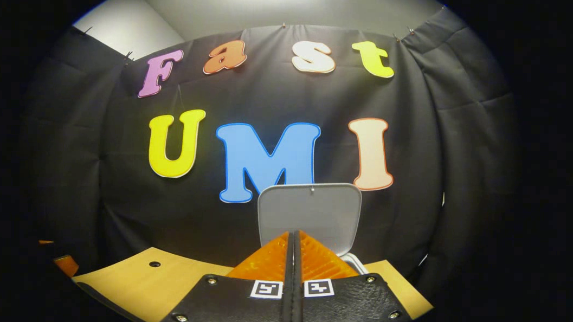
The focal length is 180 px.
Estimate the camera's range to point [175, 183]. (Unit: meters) 0.563
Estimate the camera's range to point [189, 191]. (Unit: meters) 0.563
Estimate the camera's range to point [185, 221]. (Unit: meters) 0.557
